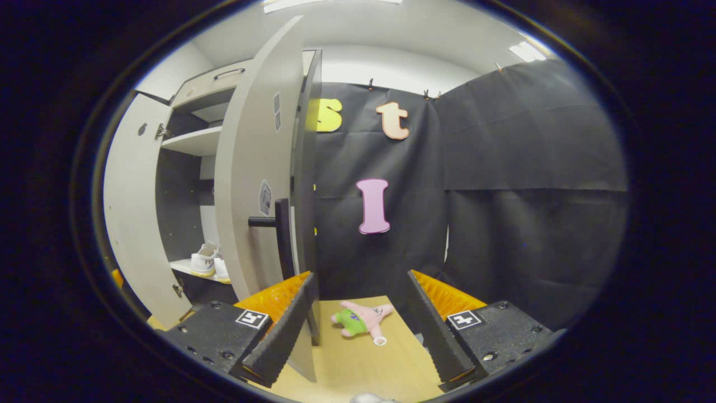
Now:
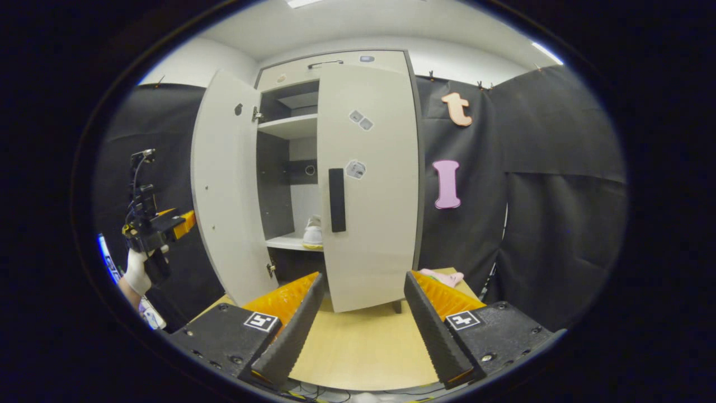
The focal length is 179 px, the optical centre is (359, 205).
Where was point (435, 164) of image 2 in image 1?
[359, 184]
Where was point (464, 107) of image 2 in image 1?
[401, 118]
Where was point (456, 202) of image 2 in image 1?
[385, 226]
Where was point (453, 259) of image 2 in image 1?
[386, 287]
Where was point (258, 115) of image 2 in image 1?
[163, 132]
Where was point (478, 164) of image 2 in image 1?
[413, 182]
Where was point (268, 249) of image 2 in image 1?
[173, 271]
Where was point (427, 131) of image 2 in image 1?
[354, 147]
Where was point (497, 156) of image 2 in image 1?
[436, 172]
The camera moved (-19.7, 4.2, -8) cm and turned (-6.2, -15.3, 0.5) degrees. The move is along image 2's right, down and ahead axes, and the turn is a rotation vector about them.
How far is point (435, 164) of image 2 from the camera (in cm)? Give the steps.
Match in image 1: (359, 184)
Lens distortion: too large to triangulate
Depth by eye ~ 93.7 cm
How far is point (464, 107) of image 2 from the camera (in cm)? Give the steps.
Match in image 1: (401, 118)
Lens distortion: too large to triangulate
Depth by eye ~ 81.8 cm
